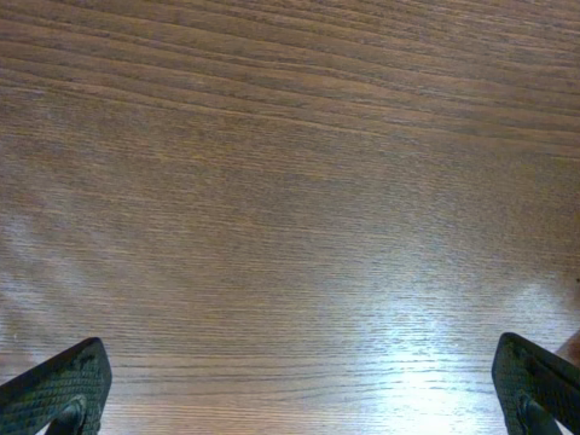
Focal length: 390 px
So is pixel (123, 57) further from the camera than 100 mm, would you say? Yes
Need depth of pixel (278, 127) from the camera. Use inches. 7.3 in
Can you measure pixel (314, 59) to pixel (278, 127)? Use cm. 3.4 cm
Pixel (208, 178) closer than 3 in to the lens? No
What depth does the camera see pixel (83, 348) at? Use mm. 87 mm
